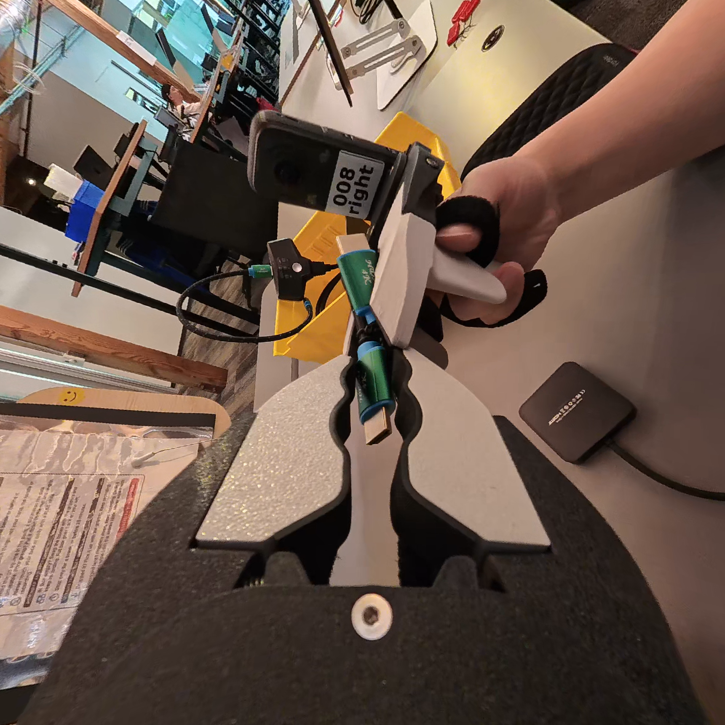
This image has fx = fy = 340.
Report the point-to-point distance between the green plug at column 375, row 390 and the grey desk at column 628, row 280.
10.1 inches
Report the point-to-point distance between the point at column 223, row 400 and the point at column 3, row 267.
140.6 inches
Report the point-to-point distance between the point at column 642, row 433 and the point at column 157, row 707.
11.1 inches
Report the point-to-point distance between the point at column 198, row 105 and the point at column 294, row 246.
177.9 inches
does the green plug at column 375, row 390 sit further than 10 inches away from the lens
Nope
